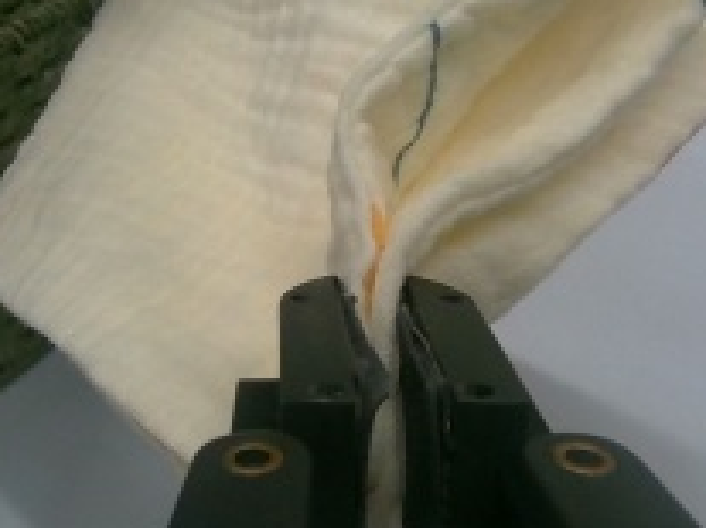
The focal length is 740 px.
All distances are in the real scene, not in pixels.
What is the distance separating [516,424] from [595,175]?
0.061 metres

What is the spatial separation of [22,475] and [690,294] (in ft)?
0.808

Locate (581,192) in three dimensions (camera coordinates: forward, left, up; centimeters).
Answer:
(12.2, -3.6, 1.1)

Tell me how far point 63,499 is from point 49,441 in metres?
0.026

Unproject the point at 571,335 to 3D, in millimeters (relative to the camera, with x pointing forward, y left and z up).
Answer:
(260, -75, -25)

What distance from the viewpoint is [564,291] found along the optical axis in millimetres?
274

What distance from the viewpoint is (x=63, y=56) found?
25.2 cm

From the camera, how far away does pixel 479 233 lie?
0.120 m

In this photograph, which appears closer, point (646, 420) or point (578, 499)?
point (578, 499)

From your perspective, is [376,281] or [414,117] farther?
[414,117]

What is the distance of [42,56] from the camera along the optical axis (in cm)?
24.6

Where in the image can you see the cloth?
(267, 107)

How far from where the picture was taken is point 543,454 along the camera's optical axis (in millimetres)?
70

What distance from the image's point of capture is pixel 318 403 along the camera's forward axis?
7.6 cm

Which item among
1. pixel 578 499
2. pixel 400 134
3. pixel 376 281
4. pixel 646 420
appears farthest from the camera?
pixel 646 420

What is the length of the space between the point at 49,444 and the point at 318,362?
221mm

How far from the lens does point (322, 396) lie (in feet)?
0.252

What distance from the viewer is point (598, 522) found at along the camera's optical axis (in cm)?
6.0
